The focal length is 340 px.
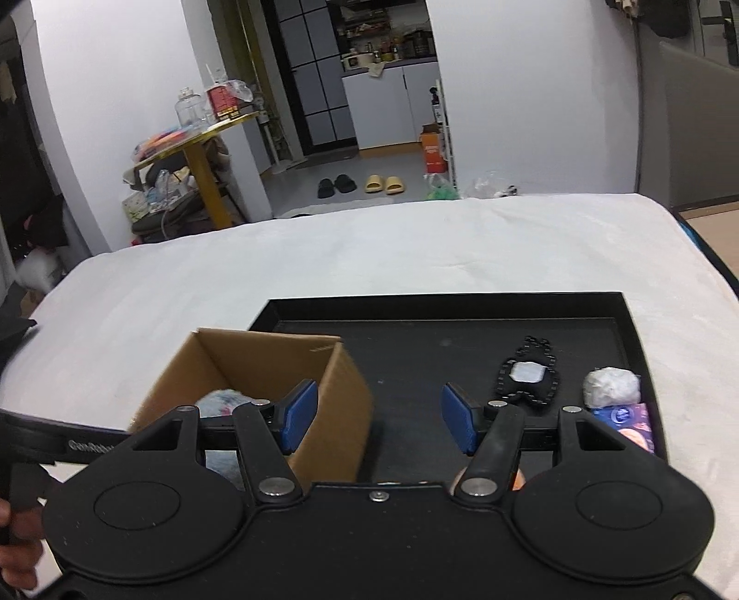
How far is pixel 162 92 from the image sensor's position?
4.398 ft

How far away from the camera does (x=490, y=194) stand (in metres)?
1.397

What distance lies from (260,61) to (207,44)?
158.1 cm

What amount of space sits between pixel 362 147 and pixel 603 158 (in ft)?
6.276

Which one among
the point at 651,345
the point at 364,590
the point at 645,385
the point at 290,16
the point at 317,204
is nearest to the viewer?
the point at 364,590

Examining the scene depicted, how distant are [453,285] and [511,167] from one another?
1227mm

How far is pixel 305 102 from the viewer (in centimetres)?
284.6

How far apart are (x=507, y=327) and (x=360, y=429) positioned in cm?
18.8

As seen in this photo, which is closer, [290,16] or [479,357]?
[479,357]

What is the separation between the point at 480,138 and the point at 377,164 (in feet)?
4.060

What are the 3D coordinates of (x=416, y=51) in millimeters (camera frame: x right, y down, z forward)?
(304, -2000, 2186)

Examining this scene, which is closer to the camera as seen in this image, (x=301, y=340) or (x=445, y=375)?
(x=301, y=340)

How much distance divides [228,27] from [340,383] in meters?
3.545

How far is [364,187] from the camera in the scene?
2.089m

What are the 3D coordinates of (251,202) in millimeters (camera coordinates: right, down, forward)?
(-718, -578, 1810)

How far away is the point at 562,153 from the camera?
1.283 meters

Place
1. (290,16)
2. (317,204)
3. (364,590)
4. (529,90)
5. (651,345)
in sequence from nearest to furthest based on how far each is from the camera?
(364,590), (651,345), (529,90), (317,204), (290,16)

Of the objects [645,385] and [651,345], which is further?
[651,345]

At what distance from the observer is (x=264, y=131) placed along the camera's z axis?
2784mm

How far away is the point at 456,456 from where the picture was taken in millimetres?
249

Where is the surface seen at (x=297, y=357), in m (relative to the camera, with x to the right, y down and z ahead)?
(-0.063, 0.042, 0.262)

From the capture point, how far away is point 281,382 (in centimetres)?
29.0

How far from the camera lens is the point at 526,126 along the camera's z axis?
124.8cm
